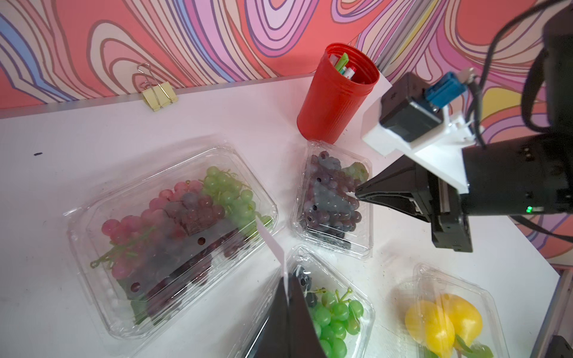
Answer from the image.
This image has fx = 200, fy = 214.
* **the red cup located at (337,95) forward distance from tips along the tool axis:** 310 millimetres.
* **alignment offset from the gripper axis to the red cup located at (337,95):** Right by 87 millimetres, then up by 47 millimetres.
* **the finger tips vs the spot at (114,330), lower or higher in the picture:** Higher.
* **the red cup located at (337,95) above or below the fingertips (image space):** Above.
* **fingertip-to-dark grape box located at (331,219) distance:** 212 millimetres.
